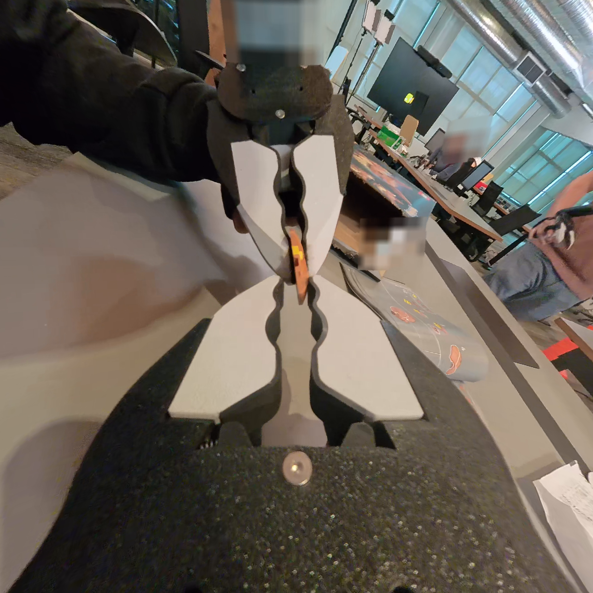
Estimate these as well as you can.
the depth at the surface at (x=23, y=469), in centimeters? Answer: Looks like 10.7 centimeters.
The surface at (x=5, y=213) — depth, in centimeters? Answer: It's about 17.6 centimeters away.
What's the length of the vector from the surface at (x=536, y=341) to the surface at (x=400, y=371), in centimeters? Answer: They're about 413.3 centimeters apart.
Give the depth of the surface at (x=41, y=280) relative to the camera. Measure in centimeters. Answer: I'd estimate 15.8 centimeters.
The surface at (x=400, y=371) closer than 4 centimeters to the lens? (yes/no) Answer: No.
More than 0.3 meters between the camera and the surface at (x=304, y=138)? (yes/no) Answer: No.
